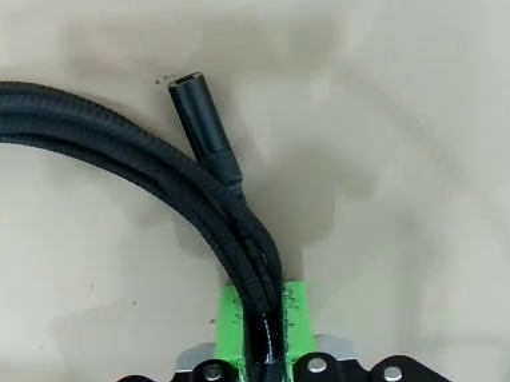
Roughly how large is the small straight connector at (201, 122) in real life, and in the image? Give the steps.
Physical span ≈ 3.3 cm
Opposite edges: (184, 78), (227, 187)
Span in the image = √((227 - 184)² + (187 - 78)²) = 117 px
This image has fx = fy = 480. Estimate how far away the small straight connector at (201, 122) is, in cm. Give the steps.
Distance from the camera = focal length × physical span / span in the image = 480 × 3.3 / 117 = 13.5 cm
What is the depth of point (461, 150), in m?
0.149
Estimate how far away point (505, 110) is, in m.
0.146
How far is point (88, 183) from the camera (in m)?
0.141
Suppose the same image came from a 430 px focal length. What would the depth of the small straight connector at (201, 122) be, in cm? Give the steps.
Distance from the camera = focal length × physical span / span in the image = 430 × 3.3 / 117 = 12.1 cm
